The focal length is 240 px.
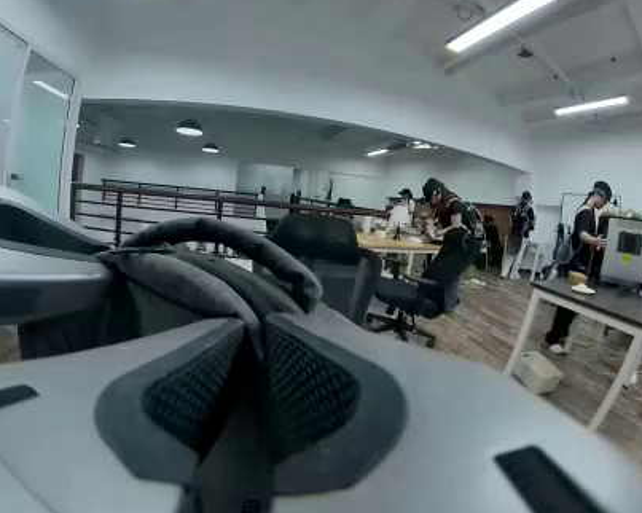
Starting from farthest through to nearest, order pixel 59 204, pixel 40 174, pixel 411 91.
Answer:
pixel 411 91 > pixel 59 204 > pixel 40 174

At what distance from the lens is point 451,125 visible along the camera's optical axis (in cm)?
349.3

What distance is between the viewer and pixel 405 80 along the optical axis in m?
3.011

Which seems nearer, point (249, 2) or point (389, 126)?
point (249, 2)

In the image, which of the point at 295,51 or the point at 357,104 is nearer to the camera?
the point at 295,51

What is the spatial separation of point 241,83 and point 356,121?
5.243 feet

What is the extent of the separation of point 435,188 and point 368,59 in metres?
2.024

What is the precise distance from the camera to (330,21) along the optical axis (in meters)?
2.338

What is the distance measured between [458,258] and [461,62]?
10.850 feet

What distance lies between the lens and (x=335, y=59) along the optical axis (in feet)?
8.454

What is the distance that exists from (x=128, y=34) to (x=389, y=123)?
12.451 ft

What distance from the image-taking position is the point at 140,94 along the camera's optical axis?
189.4cm

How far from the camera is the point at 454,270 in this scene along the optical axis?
1.919 meters

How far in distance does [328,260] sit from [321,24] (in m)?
3.313

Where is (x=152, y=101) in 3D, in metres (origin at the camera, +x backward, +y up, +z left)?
(-1.990, 1.822, 1.964)

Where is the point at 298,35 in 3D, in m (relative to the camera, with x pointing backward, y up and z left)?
(-2.295, 2.792, 0.123)

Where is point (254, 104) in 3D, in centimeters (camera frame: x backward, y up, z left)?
(-243.5, 182.8, 74.3)

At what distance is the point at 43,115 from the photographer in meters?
1.198

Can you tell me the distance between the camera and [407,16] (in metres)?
2.152

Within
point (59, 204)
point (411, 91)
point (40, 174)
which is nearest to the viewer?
point (40, 174)

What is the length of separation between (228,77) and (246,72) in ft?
0.757

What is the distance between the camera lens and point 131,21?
144.5cm

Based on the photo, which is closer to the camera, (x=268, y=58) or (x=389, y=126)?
(x=268, y=58)
